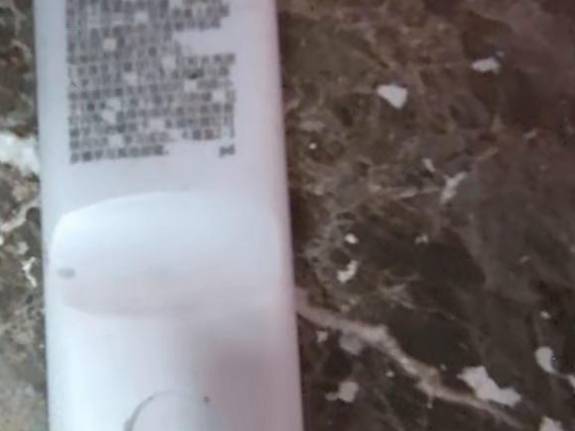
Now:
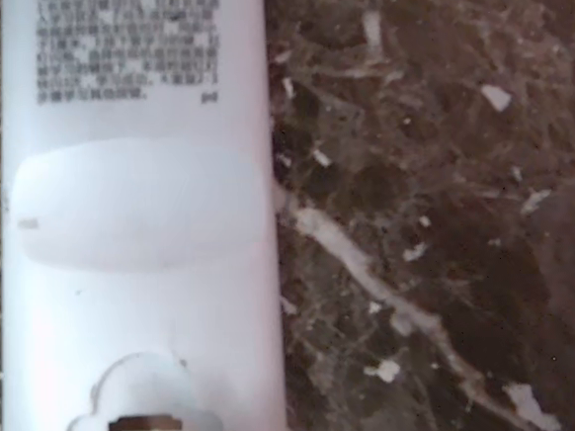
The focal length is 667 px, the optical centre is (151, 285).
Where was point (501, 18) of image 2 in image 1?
[381, 13]
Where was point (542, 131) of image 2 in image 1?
[445, 115]
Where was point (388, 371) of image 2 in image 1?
[348, 391]
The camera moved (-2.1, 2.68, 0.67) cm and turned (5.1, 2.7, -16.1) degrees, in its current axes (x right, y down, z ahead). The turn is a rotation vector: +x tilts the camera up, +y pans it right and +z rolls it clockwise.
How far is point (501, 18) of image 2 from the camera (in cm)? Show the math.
Same point in image 1: (381, 13)
Lens distortion: small, but non-square pixels can throw off triangulation
Depth by eye ≈ 14.3 cm
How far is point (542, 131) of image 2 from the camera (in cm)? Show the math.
Same point in image 1: (445, 115)
Lens distortion: small, but non-square pixels can throw off triangulation
Depth by eye ≈ 13.9 cm
